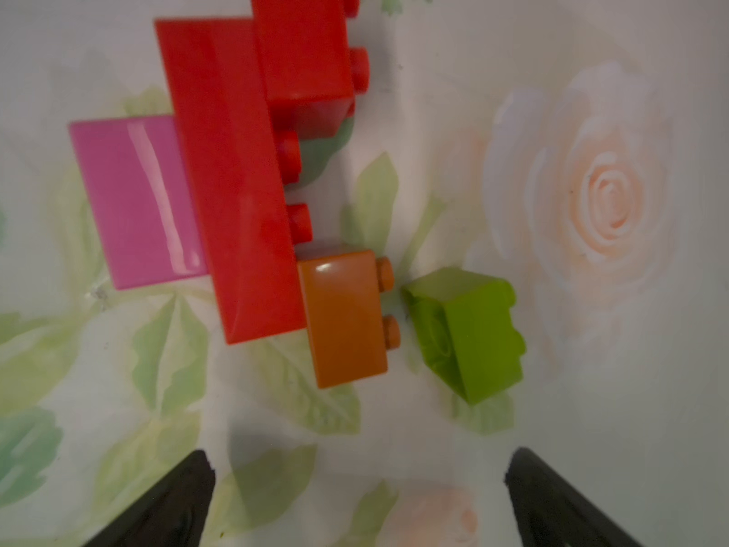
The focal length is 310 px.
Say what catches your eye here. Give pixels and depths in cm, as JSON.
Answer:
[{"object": "long red studded brick", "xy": [233, 180], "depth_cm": 7.1}, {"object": "square red brick", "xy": [304, 62], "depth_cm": 7.3}, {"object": "orange-brown square brick", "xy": [341, 312], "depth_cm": 7.9}, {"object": "lime-green square brick", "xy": [469, 332], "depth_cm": 8.9}, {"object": "glossy magenta-pink square brick", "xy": [133, 198], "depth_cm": 7.0}]

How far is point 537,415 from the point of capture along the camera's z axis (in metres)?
0.140

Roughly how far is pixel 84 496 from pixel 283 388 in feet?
0.237

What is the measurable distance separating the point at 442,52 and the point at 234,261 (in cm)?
9.8

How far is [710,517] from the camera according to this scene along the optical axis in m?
0.182

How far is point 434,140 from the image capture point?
0.114 metres

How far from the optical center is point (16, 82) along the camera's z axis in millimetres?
83

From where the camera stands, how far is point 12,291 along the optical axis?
0.287ft

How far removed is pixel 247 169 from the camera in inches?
2.83

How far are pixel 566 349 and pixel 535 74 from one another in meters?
0.108

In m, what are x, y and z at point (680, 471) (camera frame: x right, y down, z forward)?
(0.177, 0.103, 0.170)

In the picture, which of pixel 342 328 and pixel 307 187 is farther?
pixel 307 187

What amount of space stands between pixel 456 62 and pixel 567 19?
5.0cm

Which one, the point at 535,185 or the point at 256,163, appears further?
the point at 535,185

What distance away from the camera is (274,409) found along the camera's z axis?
110 mm

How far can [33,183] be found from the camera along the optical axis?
3.39 inches

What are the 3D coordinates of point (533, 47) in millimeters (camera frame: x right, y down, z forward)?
(63, -79, 119)

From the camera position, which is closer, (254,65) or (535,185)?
(254,65)
